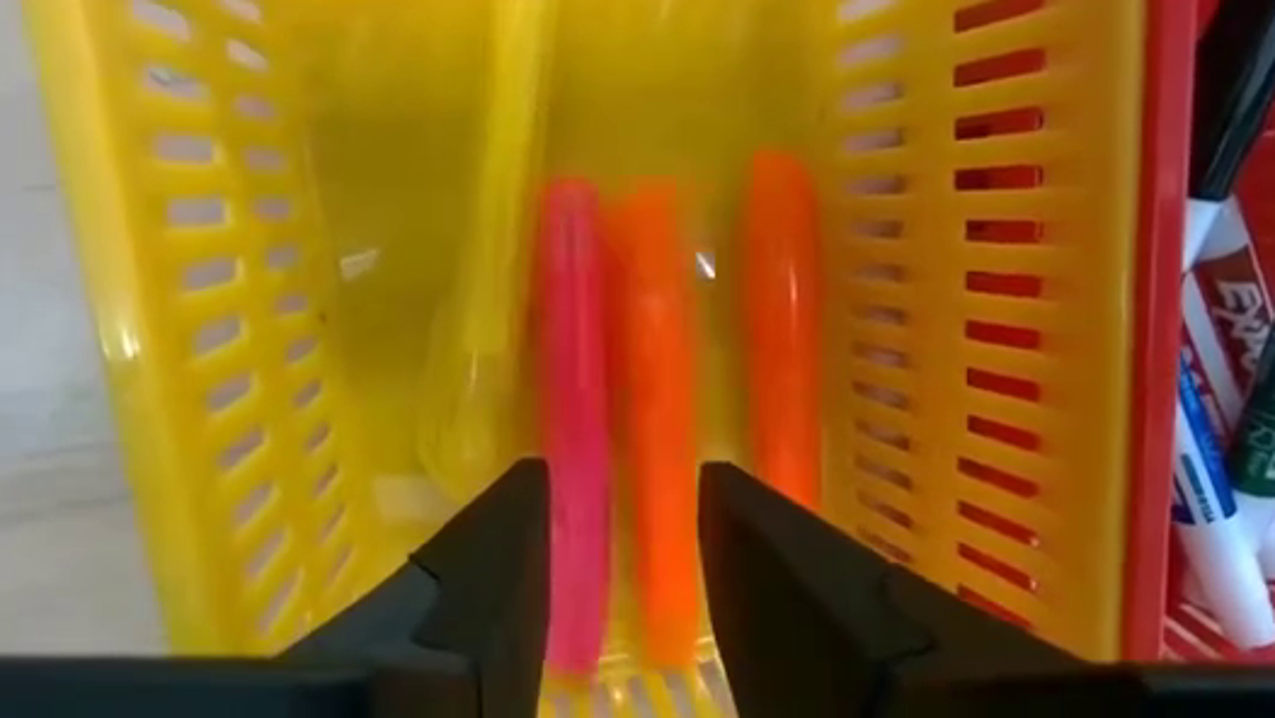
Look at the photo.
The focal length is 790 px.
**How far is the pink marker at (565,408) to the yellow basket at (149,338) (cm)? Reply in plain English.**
Around 6.6cm, point to point.

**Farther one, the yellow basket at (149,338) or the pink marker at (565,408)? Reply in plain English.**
The pink marker lies farther out.

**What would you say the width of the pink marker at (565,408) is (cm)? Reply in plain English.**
Maybe 1.1cm.

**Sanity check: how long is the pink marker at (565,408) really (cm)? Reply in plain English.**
I'd put the pink marker at (565,408) at 8.3cm.

